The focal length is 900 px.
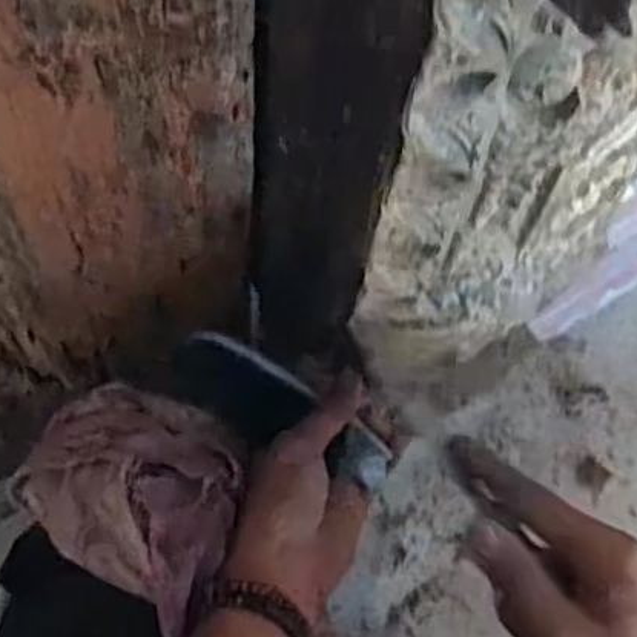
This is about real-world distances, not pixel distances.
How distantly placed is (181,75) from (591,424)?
1.761 feet

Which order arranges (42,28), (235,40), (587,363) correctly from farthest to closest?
(587,363) → (235,40) → (42,28)

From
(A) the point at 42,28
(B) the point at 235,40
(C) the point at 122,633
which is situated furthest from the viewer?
(C) the point at 122,633

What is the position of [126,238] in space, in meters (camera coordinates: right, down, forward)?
(-0.112, -0.047, 0.518)

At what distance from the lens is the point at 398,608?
0.738 meters

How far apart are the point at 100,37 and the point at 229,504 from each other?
263 millimetres

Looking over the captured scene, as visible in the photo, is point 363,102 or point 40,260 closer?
point 363,102

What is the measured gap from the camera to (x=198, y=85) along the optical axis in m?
0.430

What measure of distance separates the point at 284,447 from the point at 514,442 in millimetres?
344

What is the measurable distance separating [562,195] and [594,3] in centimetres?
17.0

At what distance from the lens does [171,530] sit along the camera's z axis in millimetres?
480

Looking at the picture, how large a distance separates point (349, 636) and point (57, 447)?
0.321 metres

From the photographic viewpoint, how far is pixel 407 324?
0.515 meters

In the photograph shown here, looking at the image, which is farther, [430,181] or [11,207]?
[11,207]

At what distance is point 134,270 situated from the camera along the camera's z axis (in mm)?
555

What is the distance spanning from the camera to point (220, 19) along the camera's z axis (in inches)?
15.49

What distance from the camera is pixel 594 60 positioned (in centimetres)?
32.2

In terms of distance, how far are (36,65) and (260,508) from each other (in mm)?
268

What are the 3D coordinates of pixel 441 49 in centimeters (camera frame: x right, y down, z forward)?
(4.2, -9.2, 30.7)

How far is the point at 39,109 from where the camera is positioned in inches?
15.70

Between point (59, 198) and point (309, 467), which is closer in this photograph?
point (59, 198)

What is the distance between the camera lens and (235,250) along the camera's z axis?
594mm

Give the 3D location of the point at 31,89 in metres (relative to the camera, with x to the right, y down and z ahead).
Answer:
(-0.127, -0.101, 0.385)
